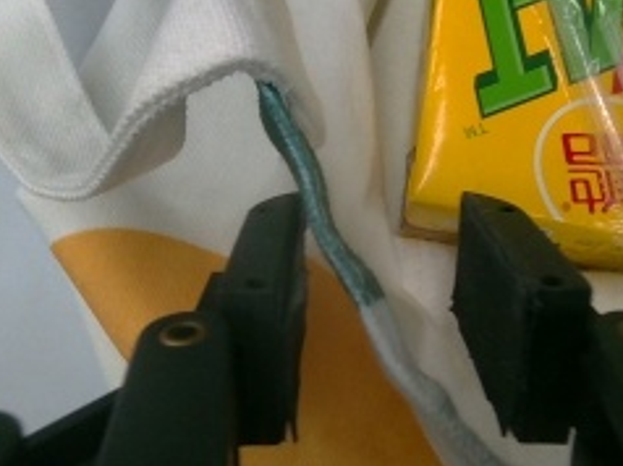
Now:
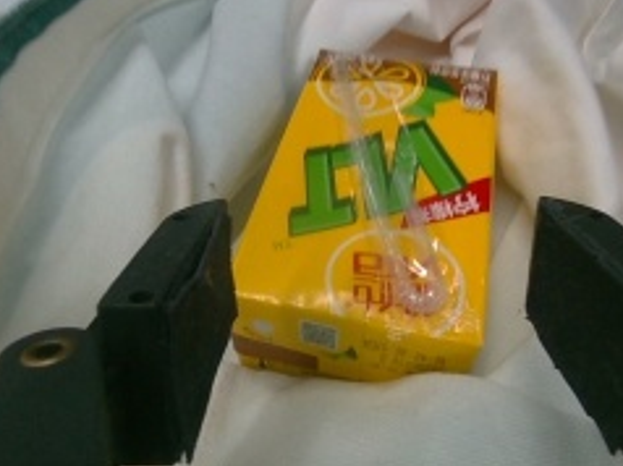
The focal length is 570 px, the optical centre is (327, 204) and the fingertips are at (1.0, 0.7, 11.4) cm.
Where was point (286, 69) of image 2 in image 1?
out of view
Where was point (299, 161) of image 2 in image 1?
[472, 1]
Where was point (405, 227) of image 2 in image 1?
[618, 92]
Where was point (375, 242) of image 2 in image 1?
[585, 116]
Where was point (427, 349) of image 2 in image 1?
out of view
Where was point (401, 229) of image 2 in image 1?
[614, 94]
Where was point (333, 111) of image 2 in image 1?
out of view
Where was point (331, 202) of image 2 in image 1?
[521, 62]
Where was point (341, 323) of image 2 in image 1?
[559, 226]
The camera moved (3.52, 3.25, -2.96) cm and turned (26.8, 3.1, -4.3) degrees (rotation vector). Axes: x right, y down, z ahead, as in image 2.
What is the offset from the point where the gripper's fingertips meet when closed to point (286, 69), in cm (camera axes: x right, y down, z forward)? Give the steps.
In image 1: out of view, so can't triangulate
Depth ≈ 20.8 cm
Right of the camera = (x − centre x) × depth ÷ focal length = (286 − 327) × 20.8 ÷ 570 = -1.5 cm
Down from the camera = (y − centre y) × depth ÷ focal length = (69 − 204) × 20.8 ÷ 570 = -4.9 cm
Offset = (right, down, depth) − fingertips = (-1.5, -4.9, 20.8) − (1.0, 0.7, 11.4) = (-2.5, -5.6, 9.4) cm
Is that point where the fingertips would close? no
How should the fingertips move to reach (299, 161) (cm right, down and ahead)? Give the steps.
In image 1: (472, 1)
Lens distortion: small
With the camera's turn undone = (472, 1) rotated by (-26.8, -3.1, 4.3) degrees = (437, 286)
Disparity in x = 437 − 299 = 138 px
Pixels from centre = 437 − 327 = 110 px
Depth = (focal length × move right − pixels from centre × move ahead) ÷ disparity = (570 × 3.52 − 110 × (-2.96)) ÷ 138 = (2006.4 − (-325.6)) ÷ 138 = 2332 ÷ 138 = 16.9 cm
Right of the camera = (x − centre x) × depth ÷ focal length = (299 − 327) × 16.9 ÷ 570 = -0.8 cm
Down from the camera = (y − centre y) × depth ÷ focal length = (161 − 204) × 16.9 ÷ 570 = -1.3 cm
Offset = (right, down, depth) − fingertips = (-0.8, -1.3, 16.9) − (1.0, 0.7, 11.4) = (-1.8, -2.0, 5.5) cm
Is that point where the fingertips would close? no
